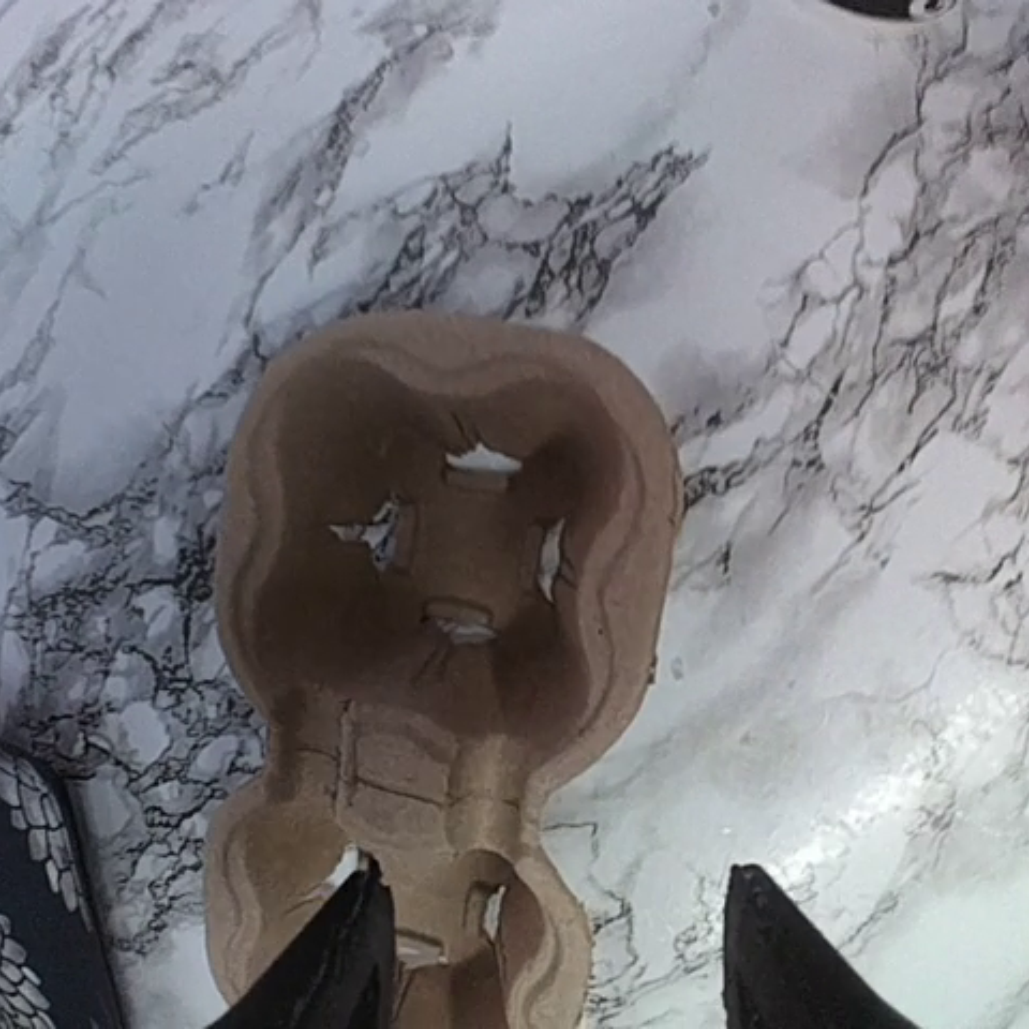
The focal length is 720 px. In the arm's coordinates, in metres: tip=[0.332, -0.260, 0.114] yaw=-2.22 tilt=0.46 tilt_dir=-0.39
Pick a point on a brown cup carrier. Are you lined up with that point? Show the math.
Brown cup carrier: at (453, 513)
Going straight down, the gripper lands at: (590, 779)
Error right in the image ≈ -0.039 m
Error up in the image ≈ 0.060 m
Image right, in the arm's axes = (cos(yaw), sin(yaw)) = (cos(-2.22), sin(-2.22)) = (-0.605, -0.797)
Image up, in the arm's axes = (-sin(yaw), cos(yaw)) = (0.797, -0.605)
Move = error right · image right + error up · image up = -0.039 · (-0.605, -0.797) + 0.060 · (0.797, -0.605) = (0.071, -0.005) m
Target = tip + move = (0.332, -0.260) + (0.071, -0.005) = (0.403, -0.265) m
Length of the move = √(0.071² + (-0.005)²) = 0.071 m
Lined up (within 0.02 m)? 0.071 ≥ 0.02, so no
